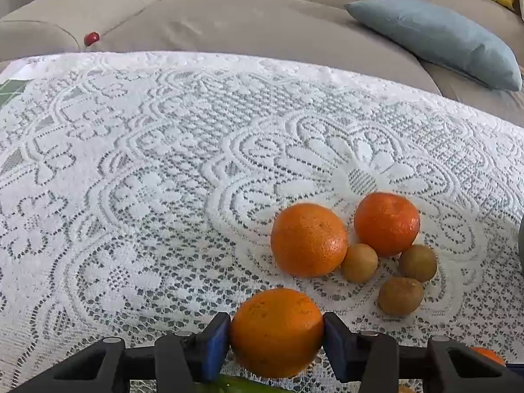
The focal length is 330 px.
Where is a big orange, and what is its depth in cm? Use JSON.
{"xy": [276, 332], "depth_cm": 12.8}
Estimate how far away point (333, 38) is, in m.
0.55
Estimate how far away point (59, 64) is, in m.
0.38
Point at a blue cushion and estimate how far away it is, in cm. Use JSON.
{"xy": [435, 33], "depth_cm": 56.4}
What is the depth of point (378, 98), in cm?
40.8
